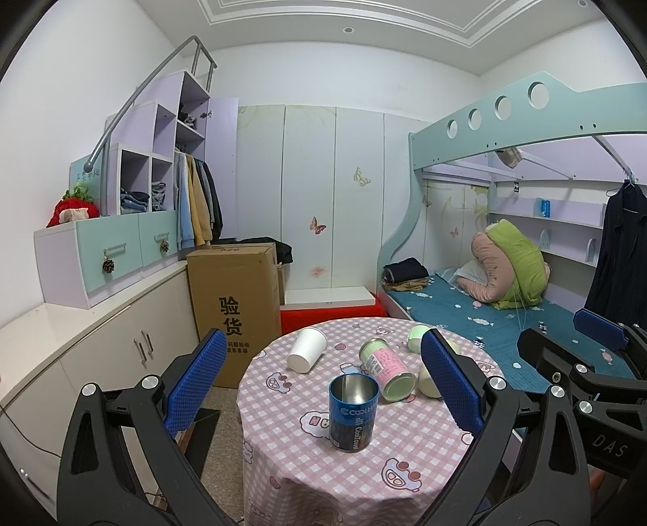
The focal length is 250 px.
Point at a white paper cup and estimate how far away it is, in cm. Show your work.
Position in the image: (307, 354)
Edges: (293, 344), (320, 356)
Size in the image = √((320 − 293)² + (356 − 344)²) = 30 px
Actual size ≈ 6.2 cm
Depth = focal length × actual size ÷ size in the image = 250 × 6.2 ÷ 30 = 51.7 cm
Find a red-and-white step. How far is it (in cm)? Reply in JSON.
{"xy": [330, 309], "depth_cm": 160.2}
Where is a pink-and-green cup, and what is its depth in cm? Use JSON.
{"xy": [385, 368], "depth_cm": 39.9}
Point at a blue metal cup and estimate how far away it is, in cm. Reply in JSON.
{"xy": [354, 410], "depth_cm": 26.2}
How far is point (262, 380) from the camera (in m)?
0.456
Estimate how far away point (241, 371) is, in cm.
127.5
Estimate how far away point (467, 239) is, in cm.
203.6
